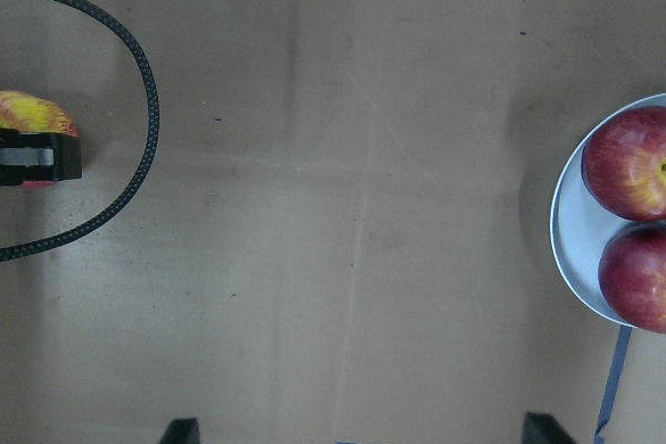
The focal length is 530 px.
**Does a leftward nudge carry the dark red apple at pixel column 639, row 272 away from the centre or toward the centre of the image?**
toward the centre

**Before grasping, the arm should get the plate at pixel column 581, row 225 into the image centre. Should the camera yaw left or right?**
right

**If the camera swivels sideways, in which direction, right or left, does the dark red apple at pixel column 639, row 272 get centred before it is lost?**
right

